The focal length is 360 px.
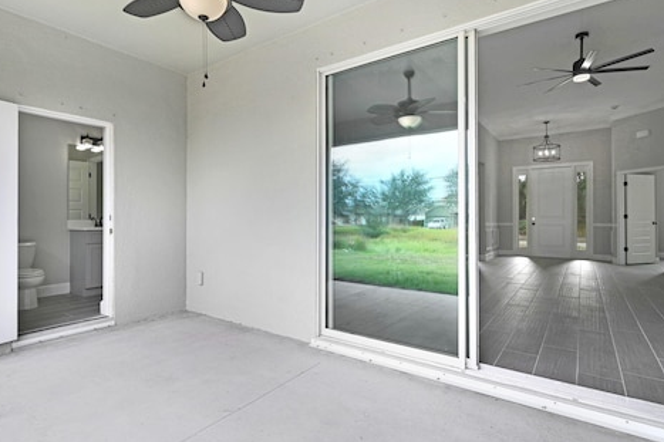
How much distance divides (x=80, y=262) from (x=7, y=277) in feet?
7.05

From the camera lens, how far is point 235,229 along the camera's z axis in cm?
379

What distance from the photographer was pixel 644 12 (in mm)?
3621

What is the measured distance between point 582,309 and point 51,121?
7.02m

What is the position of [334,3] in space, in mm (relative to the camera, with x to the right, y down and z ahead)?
(11, -1781, 2898)

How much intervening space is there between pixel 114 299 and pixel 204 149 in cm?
185

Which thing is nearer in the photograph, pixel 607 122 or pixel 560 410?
pixel 560 410

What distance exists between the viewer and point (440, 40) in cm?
267

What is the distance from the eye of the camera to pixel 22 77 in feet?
9.34

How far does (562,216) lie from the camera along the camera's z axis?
9.43m

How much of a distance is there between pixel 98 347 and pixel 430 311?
108 inches

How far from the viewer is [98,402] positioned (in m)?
2.11

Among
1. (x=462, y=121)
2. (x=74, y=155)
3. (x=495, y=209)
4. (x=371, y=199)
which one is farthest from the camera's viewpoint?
(x=495, y=209)

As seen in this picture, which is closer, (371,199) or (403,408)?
(403,408)

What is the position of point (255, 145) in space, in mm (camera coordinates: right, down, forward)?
(-798, -775, 3610)

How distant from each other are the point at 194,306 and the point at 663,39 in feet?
19.6

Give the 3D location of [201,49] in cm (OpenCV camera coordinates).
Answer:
(-135, -177, 353)

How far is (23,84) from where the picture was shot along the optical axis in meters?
2.86

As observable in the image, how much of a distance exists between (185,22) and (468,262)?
304 cm

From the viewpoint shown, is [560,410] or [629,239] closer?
[560,410]

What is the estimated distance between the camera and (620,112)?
764 cm

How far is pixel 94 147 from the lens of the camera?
4.96 m

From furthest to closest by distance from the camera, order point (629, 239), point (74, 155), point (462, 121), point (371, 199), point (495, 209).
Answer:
point (495, 209), point (629, 239), point (74, 155), point (371, 199), point (462, 121)
